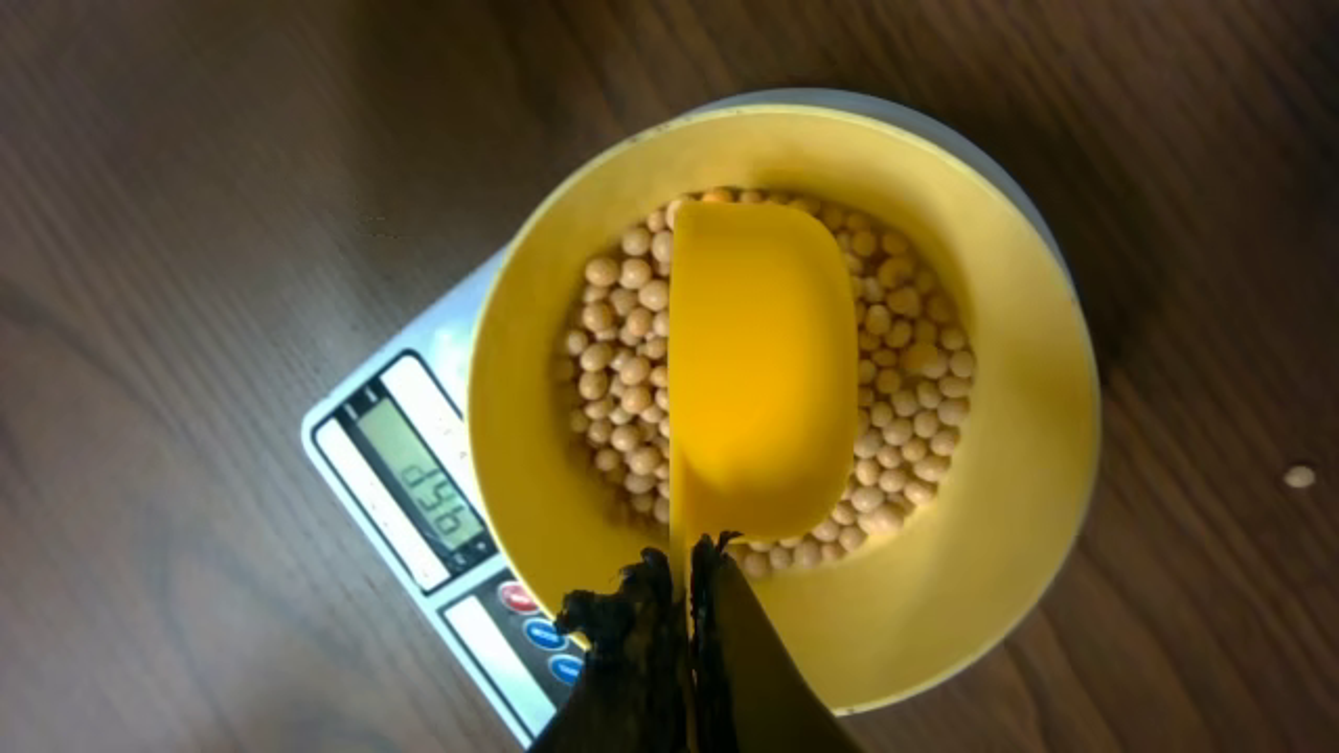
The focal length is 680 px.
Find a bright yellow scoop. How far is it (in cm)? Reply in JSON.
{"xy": [760, 291], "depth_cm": 11.2}
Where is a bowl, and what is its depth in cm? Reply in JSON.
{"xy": [886, 618], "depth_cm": 14.8}
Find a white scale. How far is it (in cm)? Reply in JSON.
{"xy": [383, 429], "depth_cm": 21.5}
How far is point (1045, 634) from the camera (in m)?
0.209
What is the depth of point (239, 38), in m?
0.220
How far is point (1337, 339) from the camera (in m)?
0.183
